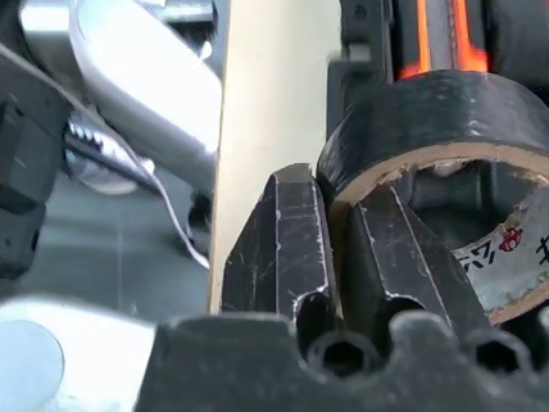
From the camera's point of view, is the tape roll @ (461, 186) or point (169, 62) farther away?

point (169, 62)

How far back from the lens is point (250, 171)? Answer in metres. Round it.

0.18

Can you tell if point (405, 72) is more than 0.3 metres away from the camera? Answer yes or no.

no

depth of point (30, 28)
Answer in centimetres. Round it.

35

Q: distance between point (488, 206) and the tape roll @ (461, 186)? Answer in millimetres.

10

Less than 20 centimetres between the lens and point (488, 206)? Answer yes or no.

yes

